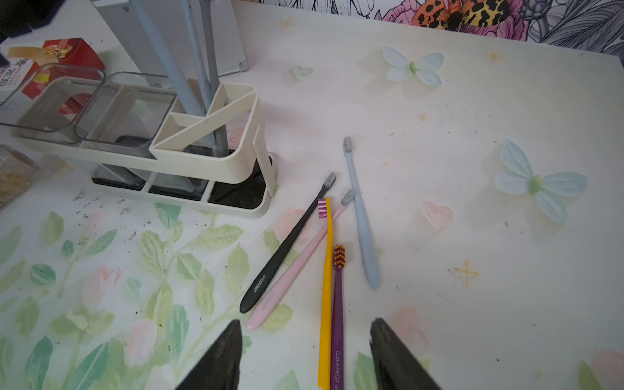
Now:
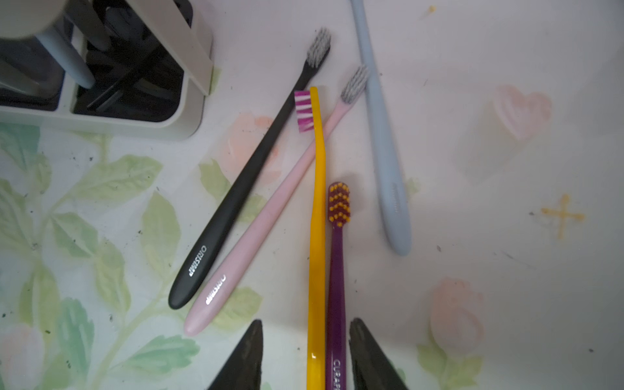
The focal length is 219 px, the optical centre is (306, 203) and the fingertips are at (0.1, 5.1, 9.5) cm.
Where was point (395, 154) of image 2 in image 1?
[370, 232]
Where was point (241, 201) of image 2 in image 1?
[286, 252]
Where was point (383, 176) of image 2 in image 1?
[364, 243]
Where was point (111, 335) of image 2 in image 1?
[199, 330]
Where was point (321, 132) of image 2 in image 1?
[331, 218]
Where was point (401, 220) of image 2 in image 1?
[374, 268]
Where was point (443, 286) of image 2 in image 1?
[401, 310]
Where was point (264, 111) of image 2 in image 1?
[300, 206]
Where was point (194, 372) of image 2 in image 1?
[248, 358]
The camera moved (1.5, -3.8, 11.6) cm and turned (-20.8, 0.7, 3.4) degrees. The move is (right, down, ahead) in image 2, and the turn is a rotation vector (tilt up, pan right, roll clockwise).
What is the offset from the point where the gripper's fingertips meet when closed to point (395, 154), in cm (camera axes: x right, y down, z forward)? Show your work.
Match in image 1: (370, 232)
Lens distortion: small
Corrected for the turn = (370, 232) rotated by (20.8, -0.7, -3.4) degrees = (368, 148)
Parallax in x = 368 - 395 = -27 px
Pixels from centre = 368 - 306 = 62 px
Depth = (focal length * move right - pixels from centre * move ahead) / parallax = (219 * 1.5 - 62 * 11.6) / (-27) = (328.5 - 719.2) / (-27) = -390.7 / (-27) = 14.5 cm
Right of the camera = (x - centre x) * depth / focal length = (395 - 306) * 14.5 / 219 = 5.9 cm
Down from the camera = (y - centre y) * depth / focal length = (154 - 203) * 14.5 / 219 = -3.2 cm
Offset = (right, down, depth) - fingertips = (5.9, -3.2, 14.5) - (0.1, 5.1, 9.5) = (5.8, -8.3, 5.0) cm
Would closing now pinch that exact spot? no
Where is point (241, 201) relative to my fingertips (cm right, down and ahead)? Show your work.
Match in image 1: (286, 252)
Lens distortion: small
Corrected for the turn = (286, 252) rotated by (20.8, -0.7, -3.4) degrees = (284, 173)
Parallax in x = 284 - 241 = 43 px
Pixels from centre = 284 - 306 = -22 px
Depth = (focal length * move right - pixels from centre * move ahead) / parallax = (219 * 1.5 - (-22) * 11.6) / 43 = (328.5 - (-255.2)) / 43 = 583.7 / 43 = 13.6 cm
Right of the camera = (x - centre x) * depth / focal length = (241 - 306) * 13.6 / 219 = -4.0 cm
Down from the camera = (y - centre y) * depth / focal length = (201 - 203) * 13.6 / 219 = -0.1 cm
Offset = (right, down, depth) - fingertips = (-4.0, -0.1, 13.6) - (0.1, 5.1, 9.5) = (-4.1, -5.2, 4.1) cm
Would closing now pinch that exact spot? no
